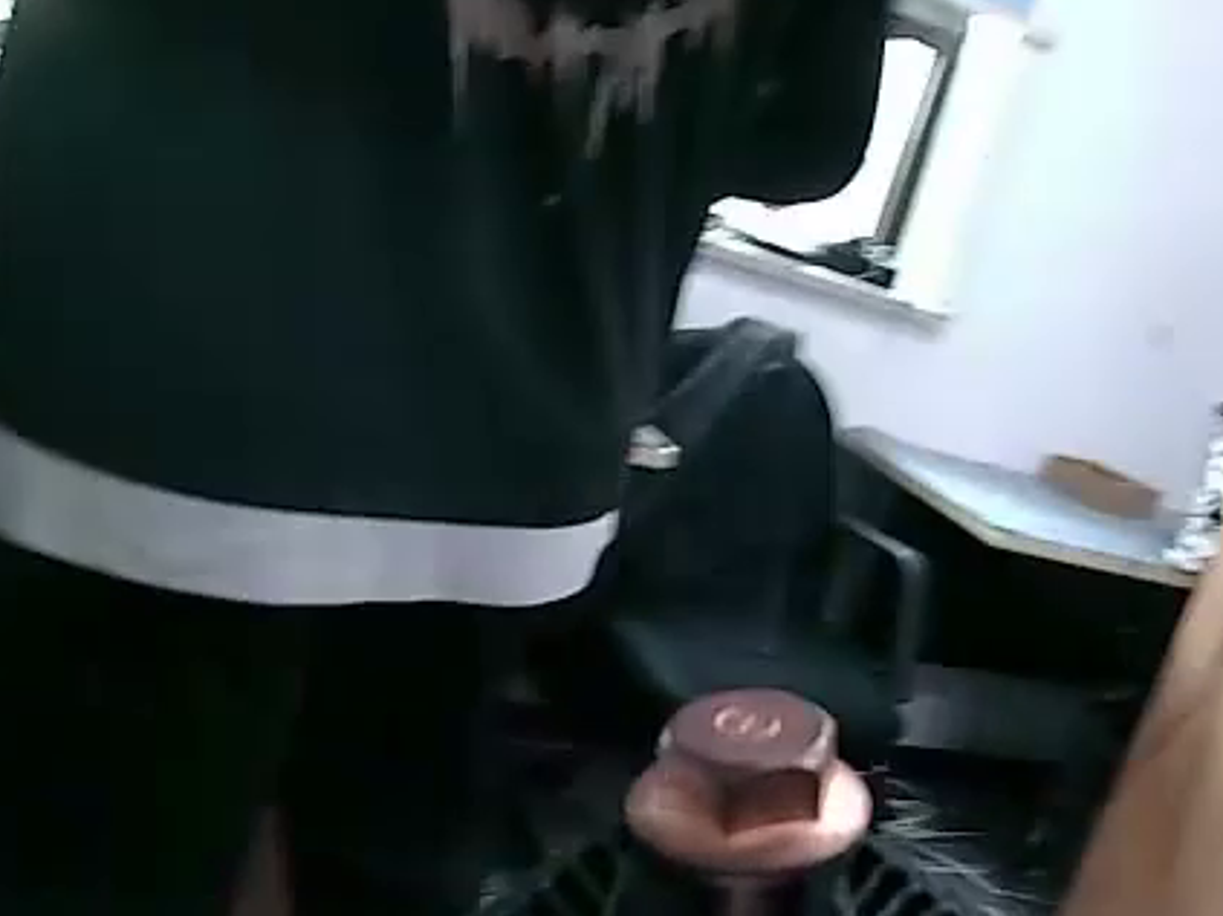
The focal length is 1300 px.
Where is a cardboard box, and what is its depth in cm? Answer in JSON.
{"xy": [1103, 489], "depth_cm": 237.8}
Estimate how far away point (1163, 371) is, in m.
2.523
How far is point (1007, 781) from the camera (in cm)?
261.0
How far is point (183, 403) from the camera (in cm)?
46.7
